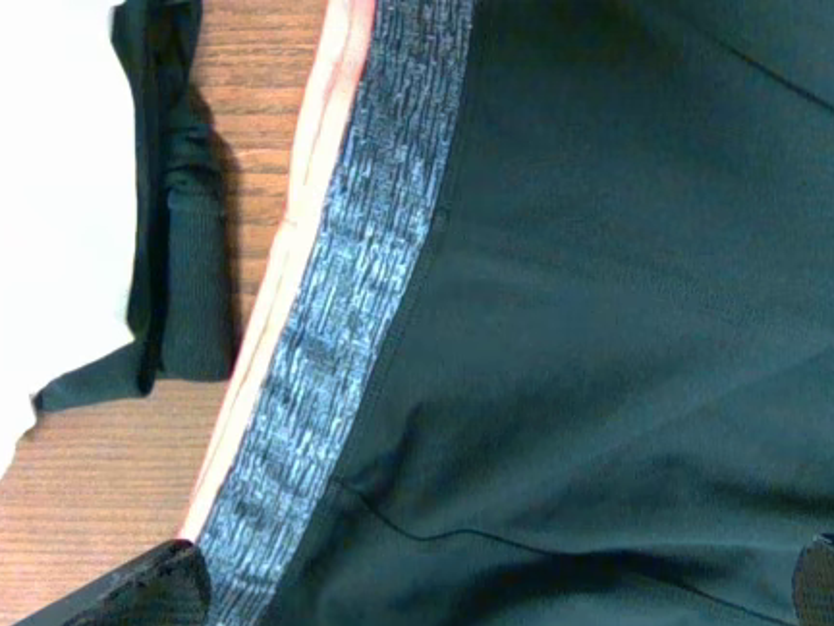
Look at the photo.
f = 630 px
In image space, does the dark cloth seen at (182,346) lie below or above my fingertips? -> above
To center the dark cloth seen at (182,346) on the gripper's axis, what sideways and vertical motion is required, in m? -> left by 0.114, down by 0.025
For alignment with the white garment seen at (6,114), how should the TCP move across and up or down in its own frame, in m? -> left by 0.136, up by 0.055
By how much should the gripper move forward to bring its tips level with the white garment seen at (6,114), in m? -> 0.110
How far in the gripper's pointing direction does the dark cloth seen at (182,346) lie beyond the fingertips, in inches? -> 5.1
